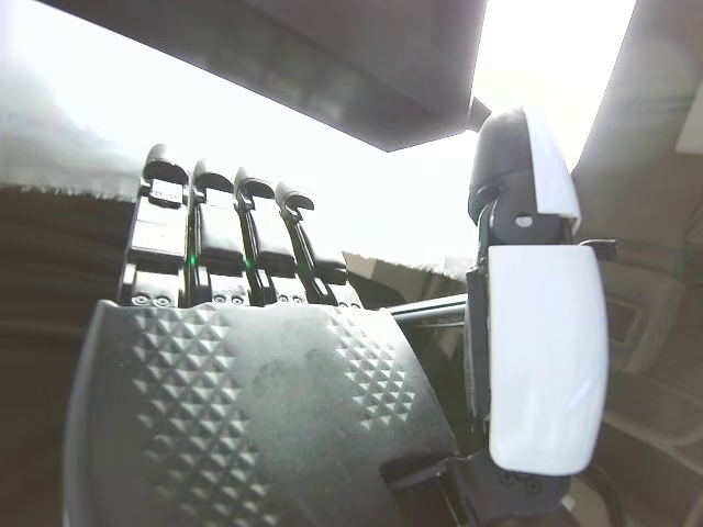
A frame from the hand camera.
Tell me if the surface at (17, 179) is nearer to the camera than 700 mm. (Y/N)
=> Y
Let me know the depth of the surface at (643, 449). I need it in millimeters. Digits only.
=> 1504
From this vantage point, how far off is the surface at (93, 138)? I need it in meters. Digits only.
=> 0.315
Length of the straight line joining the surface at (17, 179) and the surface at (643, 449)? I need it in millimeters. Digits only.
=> 2060
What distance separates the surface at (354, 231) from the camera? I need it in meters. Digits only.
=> 0.487
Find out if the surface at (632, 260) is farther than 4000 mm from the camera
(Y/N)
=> N
